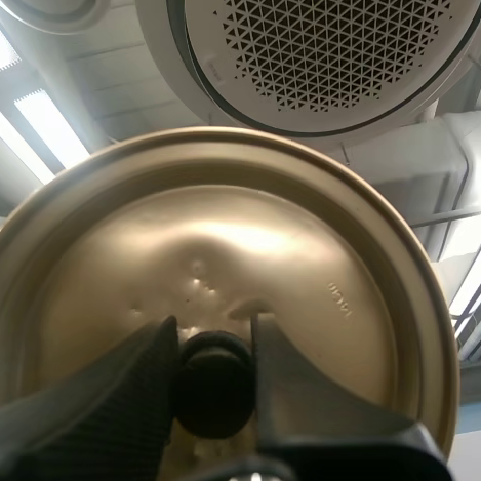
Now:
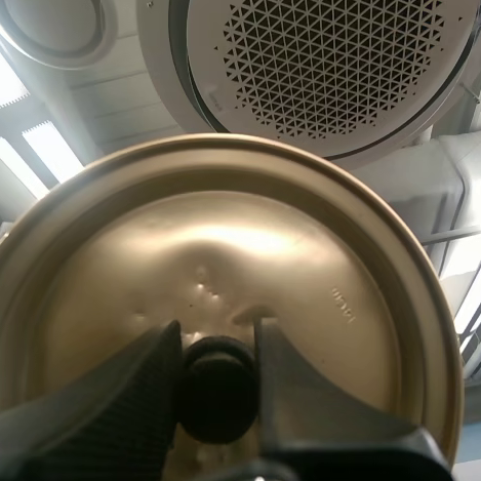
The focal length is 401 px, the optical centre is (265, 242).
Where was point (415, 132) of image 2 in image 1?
[419, 107]
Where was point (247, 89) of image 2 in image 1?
[247, 58]
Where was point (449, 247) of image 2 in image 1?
[451, 228]
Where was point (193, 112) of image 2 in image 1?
[193, 84]
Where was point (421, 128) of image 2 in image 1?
[425, 103]
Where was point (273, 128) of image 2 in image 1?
[274, 100]
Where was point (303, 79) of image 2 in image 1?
[305, 48]
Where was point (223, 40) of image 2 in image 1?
[222, 4]
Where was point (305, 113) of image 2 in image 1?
[306, 84]
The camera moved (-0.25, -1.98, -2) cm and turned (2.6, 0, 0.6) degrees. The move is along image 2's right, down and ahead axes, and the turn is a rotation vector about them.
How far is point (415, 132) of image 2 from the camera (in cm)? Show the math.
Match in image 1: (419, 107)
Lens distortion: small
With the camera's turn undone = (419, 107) rotated by (-2.6, 0, -0.6) degrees = (416, 125)
Disparity in y = 125 − 132 = -7 px, too small to triangulate
Depth ≈ 128.8 cm
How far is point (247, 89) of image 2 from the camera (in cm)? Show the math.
Match in image 1: (247, 58)
Lens distortion: small
With the camera's turn undone = (247, 58) rotated by (-2.6, 0, -0.6) degrees = (246, 80)
Disparity in y = 80 − 89 = -9 px, too small to triangulate
Depth ≈ 107.1 cm
